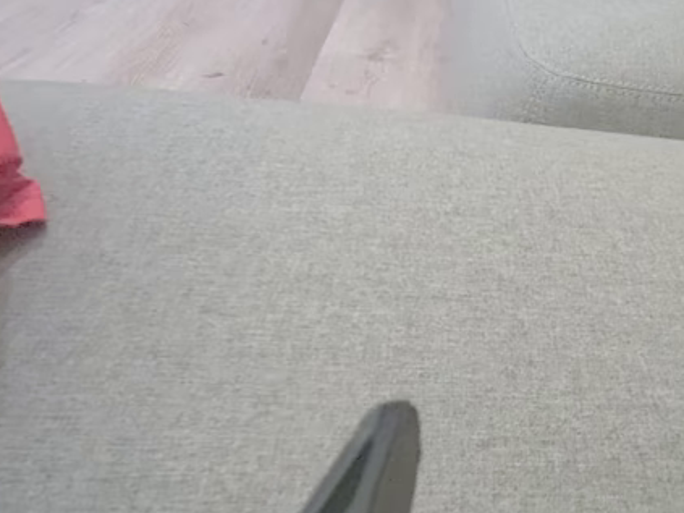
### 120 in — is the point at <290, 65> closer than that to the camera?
Yes

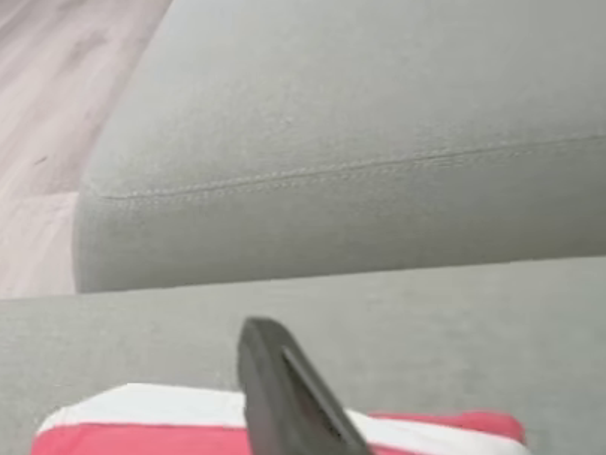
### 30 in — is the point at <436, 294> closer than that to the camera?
Yes

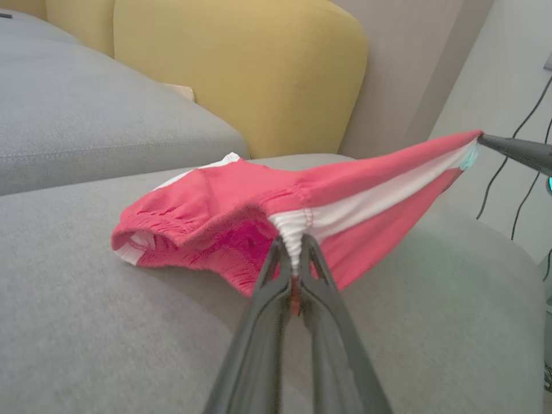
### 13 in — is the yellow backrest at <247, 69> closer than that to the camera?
No

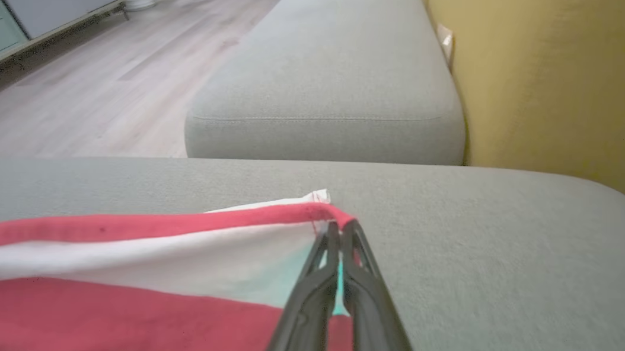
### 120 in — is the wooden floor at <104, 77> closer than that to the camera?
Yes

